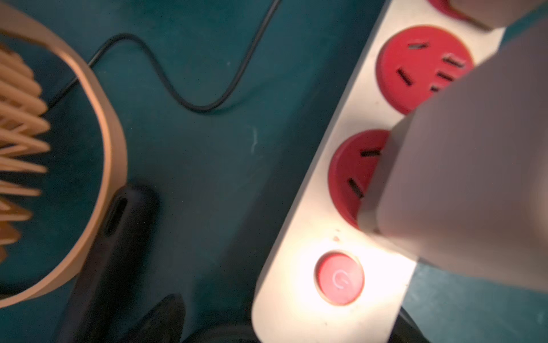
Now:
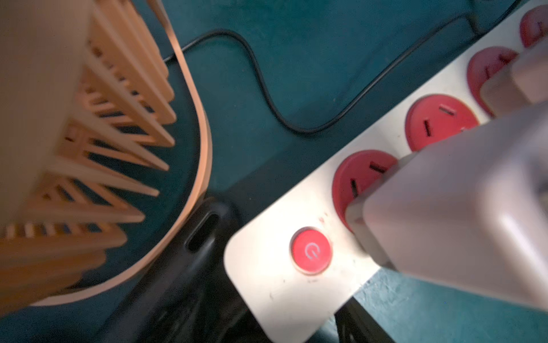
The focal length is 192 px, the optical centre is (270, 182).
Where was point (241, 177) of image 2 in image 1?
[155, 166]
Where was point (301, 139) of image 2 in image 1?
[206, 116]
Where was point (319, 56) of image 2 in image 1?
[212, 31]
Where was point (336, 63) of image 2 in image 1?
[230, 31]
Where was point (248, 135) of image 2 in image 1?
[157, 126]
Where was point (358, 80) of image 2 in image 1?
[253, 40]
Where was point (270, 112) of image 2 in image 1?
[174, 99]
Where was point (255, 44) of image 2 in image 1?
[152, 40]
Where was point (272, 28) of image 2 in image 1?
[165, 20]
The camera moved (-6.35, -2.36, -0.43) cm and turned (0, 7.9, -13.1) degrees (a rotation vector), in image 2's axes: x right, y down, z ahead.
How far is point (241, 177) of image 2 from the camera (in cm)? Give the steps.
Match in image 1: (155, 166)
Lens distortion: small
Corrected for the turn = (155, 166) rotated by (0, -7.9, 13.1) degrees = (123, 133)
Disparity in x = 123 - 241 = -118 px
Pixels from centre = 123 - 270 = -147 px
Depth = (focal length × move right - pixels from centre × move ahead) / disparity = (192 × (-6.35) - (-147) × (-0.43)) / (-118) = (-1219.2 - 63.21) / (-118) = -1282.41 / (-118) = 10.9 cm
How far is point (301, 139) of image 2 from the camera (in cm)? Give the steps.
Match in image 1: (206, 116)
Lens distortion: small
Corrected for the turn = (206, 116) rotated by (0, -7.9, 13.1) degrees = (193, 96)
Disparity in x = 193 - 301 = -108 px
Pixels from centre = 193 - 270 = -77 px
Depth = (focal length × move right - pixels from centre × move ahead) / disparity = (192 × (-6.35) - (-77) × (-0.43)) / (-108) = (-1219.2 - 33.11) / (-108) = -1252.31 / (-108) = 11.6 cm
